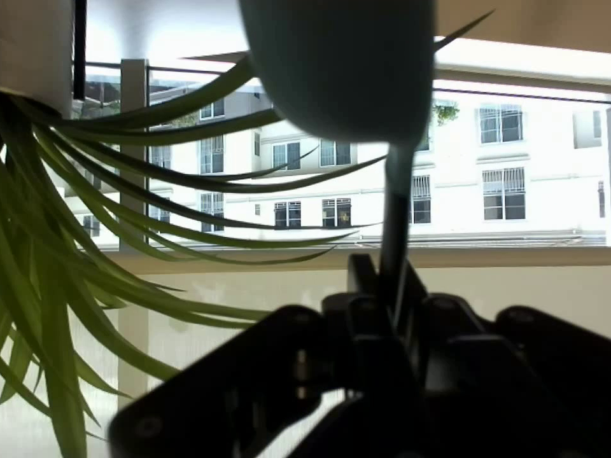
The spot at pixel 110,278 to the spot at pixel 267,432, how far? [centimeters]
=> 18.4 cm.
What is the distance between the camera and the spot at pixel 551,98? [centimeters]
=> 117.4 cm.
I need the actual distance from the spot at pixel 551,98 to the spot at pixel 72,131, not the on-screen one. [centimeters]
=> 120.0 cm.
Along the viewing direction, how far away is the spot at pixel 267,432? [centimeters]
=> 10.8 cm.
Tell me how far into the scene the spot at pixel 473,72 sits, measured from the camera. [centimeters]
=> 106.1 cm.
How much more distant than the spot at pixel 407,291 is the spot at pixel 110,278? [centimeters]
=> 12.1 cm.
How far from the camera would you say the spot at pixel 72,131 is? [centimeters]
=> 26.8 cm.
